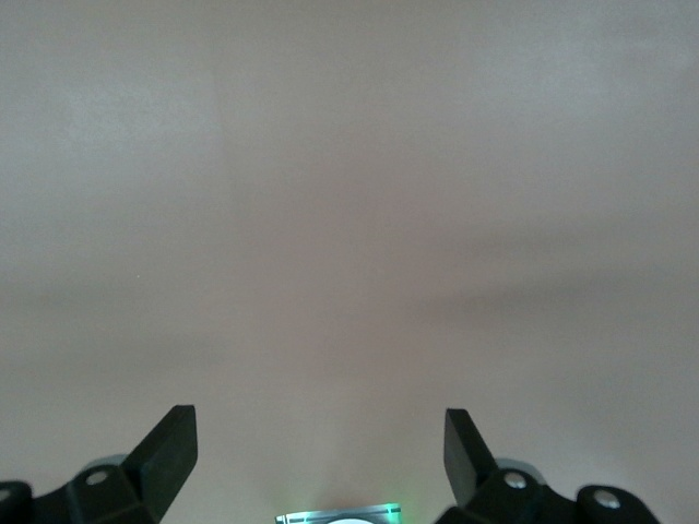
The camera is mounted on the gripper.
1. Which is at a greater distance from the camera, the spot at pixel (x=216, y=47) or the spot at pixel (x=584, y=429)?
spot at pixel (x=584, y=429)
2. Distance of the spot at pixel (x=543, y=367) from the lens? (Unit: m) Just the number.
0.599
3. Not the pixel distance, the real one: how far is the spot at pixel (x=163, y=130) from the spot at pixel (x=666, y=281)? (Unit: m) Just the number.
0.688
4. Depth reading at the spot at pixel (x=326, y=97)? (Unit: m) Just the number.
0.506
